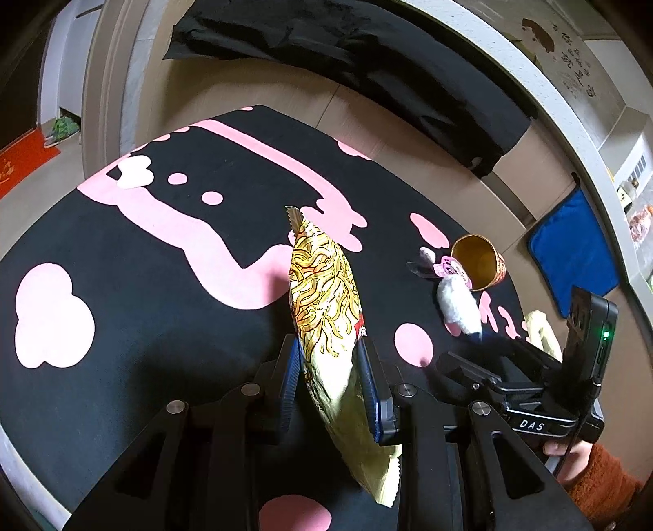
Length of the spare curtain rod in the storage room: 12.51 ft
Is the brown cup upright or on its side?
on its side
What's the z-distance of point [185, 275] from the camera? Use a full sentence.
The image puts point [185, 275] at a depth of 14.7 centimeters.
what's the real distance point [123, 200] to point [185, 275]
Use a full sentence.
The actual distance between point [123, 200] and point [185, 275] is close to 9.8 centimeters.
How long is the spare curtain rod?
The spare curtain rod is 12.51 ft long.
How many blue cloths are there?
one
Check whether the distance from the camera to the spot located at [326, 302] exceeds 20 centimeters. Write 1 for yes and 0 for no.
0
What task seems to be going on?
picking up a gold-patterned wrapper
Roughly how far is the spot located at [326, 302] from point [509, 217] in the actual scene? Use a full sentence.
The distance separating the spot located at [326, 302] and point [509, 217] is roughly 45.2 centimeters.
